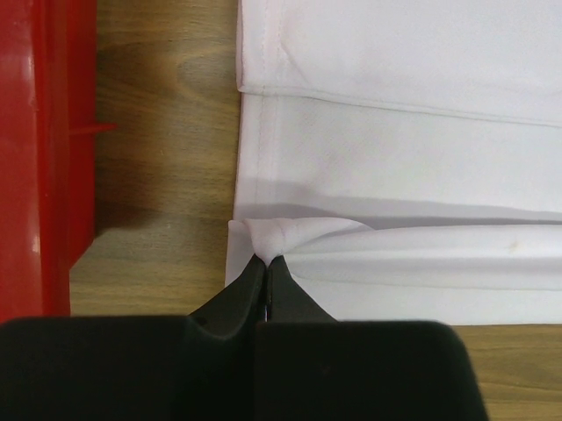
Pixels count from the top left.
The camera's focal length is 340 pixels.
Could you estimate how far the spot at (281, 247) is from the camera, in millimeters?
158 mm.
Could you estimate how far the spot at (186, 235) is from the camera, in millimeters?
169 mm.
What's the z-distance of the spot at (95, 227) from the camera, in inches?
6.4 in.
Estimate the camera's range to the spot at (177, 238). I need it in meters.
0.169 m.
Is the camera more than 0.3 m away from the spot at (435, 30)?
No.
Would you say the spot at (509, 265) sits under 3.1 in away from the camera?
No.
